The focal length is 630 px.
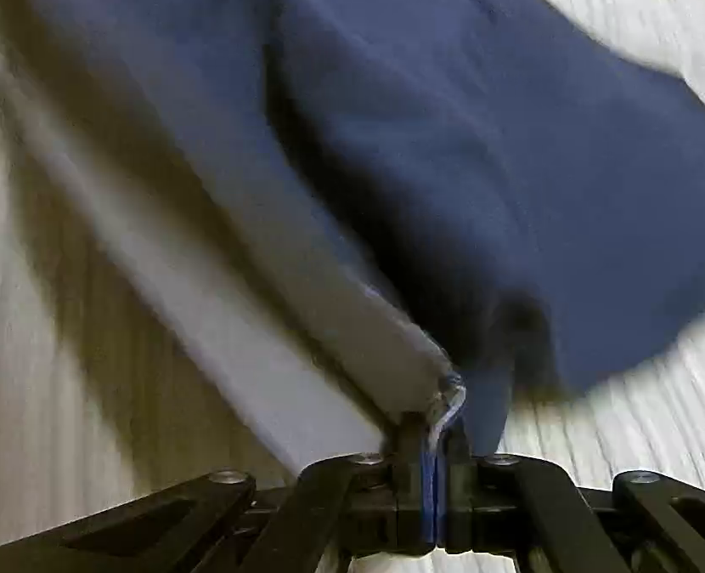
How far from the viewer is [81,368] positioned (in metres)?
0.225

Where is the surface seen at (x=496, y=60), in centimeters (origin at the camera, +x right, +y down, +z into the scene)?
(9.7, -15.5, 40.9)

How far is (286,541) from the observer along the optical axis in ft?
0.233

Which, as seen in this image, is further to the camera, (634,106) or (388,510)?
(634,106)

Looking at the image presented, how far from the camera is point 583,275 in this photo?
0.347 m

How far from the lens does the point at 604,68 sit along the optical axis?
1.497ft

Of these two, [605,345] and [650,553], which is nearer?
[650,553]

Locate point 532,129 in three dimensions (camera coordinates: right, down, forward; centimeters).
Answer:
(11.7, -10.3, 39.3)

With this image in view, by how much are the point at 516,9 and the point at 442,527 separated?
443 millimetres

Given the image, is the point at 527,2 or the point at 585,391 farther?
the point at 527,2

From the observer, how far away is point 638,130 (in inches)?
17.18

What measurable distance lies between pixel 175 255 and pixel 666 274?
0.316 m

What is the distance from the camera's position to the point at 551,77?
42.3 centimetres

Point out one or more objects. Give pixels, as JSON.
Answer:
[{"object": "garment", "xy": [433, 99]}, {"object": "grey band", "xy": [281, 286]}]

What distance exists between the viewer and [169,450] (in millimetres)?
224

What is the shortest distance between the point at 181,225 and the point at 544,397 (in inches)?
7.58

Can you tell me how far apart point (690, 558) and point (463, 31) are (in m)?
0.397

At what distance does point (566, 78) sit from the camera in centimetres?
42.9
